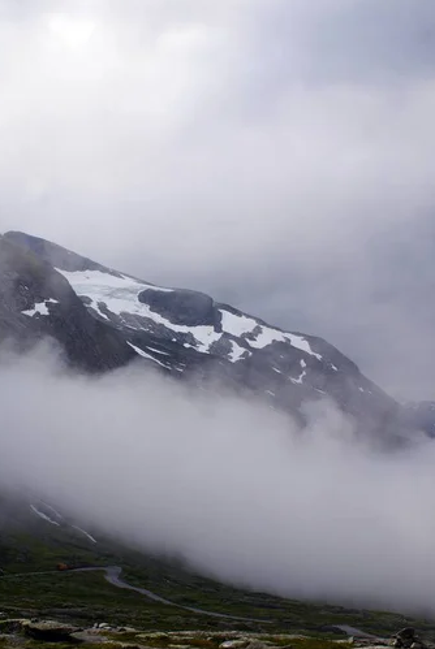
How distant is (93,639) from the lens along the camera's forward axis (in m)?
72.5

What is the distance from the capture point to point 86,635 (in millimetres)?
74727

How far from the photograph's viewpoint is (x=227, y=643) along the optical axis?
7587 cm

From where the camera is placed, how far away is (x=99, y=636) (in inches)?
2967

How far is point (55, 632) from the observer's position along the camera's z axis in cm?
7253

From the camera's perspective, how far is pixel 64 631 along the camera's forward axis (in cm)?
7366

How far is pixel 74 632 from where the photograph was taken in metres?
75.2

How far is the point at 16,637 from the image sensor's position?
7030 centimetres

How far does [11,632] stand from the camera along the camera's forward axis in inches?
2930
